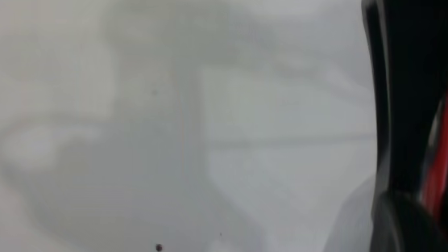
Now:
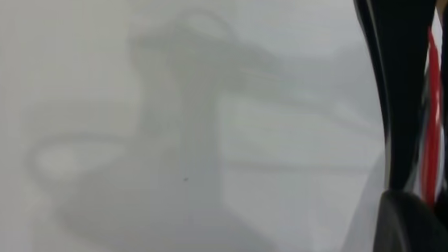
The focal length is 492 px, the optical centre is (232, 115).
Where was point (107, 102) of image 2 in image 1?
[72, 11]
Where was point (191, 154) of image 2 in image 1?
[158, 72]
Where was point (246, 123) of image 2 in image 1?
[216, 45]
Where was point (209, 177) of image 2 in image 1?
[176, 95]
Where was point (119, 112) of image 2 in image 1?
[84, 23]
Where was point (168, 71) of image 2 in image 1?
out of view
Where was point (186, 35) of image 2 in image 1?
out of view
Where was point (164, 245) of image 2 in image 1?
[127, 158]
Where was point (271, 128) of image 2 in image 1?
[242, 52]
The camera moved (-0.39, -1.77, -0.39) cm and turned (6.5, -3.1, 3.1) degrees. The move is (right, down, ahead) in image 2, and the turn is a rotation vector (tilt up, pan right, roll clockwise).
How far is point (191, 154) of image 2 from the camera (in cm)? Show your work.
Match in image 1: (158, 72)
Lens distortion: small
Without the rotation = (158, 72) rotated by (-6.5, 3.1, -3.1) degrees = (185, 131)
Parallax in y = 131 − 154 = -23 px
Pixels from centre = 131 − 115 = 16 px
Depth = (focal length × move down − pixels from centre × move ahead) / parallax = (492 × (-1.77) − 16 × (-0.39)) / (-23) = (-870.84 − (-6.24)) / (-23) = -864.6 / (-23) = 37.6 cm
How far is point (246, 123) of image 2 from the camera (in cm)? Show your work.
Match in image 1: (216, 45)
Lens distortion: small
Without the rotation = (216, 45) rotated by (-6.5, 3.1, -3.1) degrees = (240, 102)
Parallax in y = 102 − 123 = -21 px
Pixels from centre = 102 − 115 = -13 px
Depth = (focal length × move down − pixels from centre × move ahead) / parallax = (492 × (-1.77) − (-13) × (-0.39)) / (-21) = (-870.84 − 5.07) / (-21) = -875.91 / (-21) = 41.7 cm
